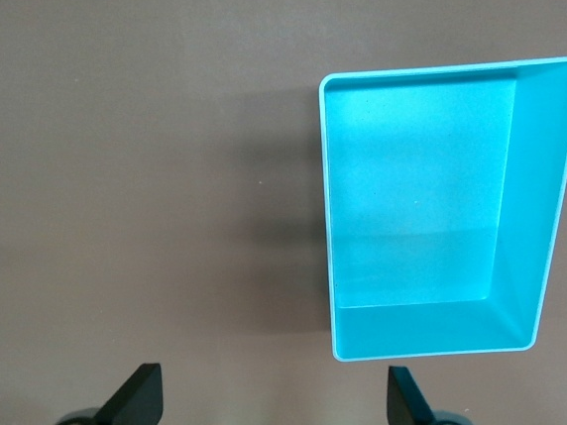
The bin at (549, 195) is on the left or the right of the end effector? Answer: Right.
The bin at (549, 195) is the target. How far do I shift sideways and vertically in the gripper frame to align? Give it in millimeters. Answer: Shift 267 millimeters to the right and 75 millimeters up.
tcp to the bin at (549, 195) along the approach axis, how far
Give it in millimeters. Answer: Around 237 millimeters to go.
